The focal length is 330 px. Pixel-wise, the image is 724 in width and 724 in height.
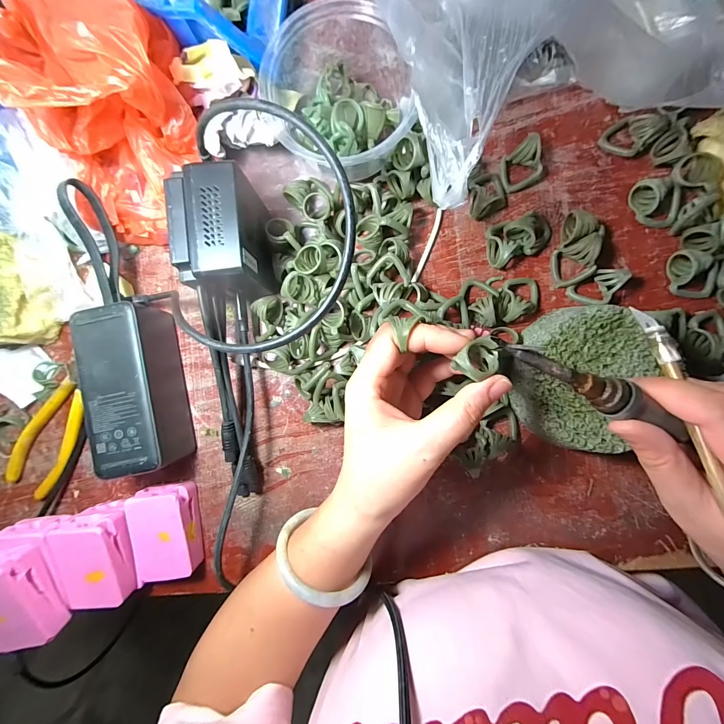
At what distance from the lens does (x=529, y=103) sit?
275 millimetres

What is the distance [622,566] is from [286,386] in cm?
31.2

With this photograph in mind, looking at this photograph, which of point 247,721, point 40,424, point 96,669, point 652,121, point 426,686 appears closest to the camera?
point 426,686

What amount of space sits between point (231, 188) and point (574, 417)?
0.28 meters

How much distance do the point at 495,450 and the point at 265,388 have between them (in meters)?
0.20

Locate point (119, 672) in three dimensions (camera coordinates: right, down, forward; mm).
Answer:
(-875, 1121, 1183)

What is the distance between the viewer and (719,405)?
0.519 feet

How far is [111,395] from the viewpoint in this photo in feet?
0.80

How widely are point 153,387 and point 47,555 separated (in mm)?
145

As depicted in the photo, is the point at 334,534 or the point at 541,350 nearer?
the point at 334,534

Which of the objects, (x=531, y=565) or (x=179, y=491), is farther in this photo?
(x=179, y=491)

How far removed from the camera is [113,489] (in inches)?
11.67

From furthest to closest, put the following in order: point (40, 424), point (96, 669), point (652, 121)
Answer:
point (96, 669) > point (40, 424) > point (652, 121)

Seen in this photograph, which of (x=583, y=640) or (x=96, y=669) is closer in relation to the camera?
(x=583, y=640)

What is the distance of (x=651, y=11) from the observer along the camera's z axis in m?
0.20

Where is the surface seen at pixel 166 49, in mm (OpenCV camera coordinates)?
(-141, -225, 236)

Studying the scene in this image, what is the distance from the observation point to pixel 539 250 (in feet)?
0.89

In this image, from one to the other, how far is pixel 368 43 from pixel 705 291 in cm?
32.1

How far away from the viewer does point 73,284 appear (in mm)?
291

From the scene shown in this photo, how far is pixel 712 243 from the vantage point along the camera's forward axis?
0.25 meters

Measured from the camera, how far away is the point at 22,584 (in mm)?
235

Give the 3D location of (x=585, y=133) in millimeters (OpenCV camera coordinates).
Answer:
(185, -189, 271)

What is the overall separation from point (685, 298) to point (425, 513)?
27.2cm
